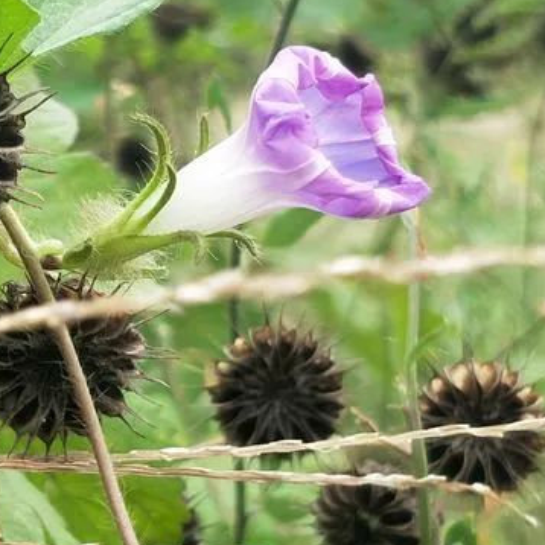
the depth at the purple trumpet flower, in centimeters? 20.2 cm
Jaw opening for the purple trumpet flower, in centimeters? 1.7 cm
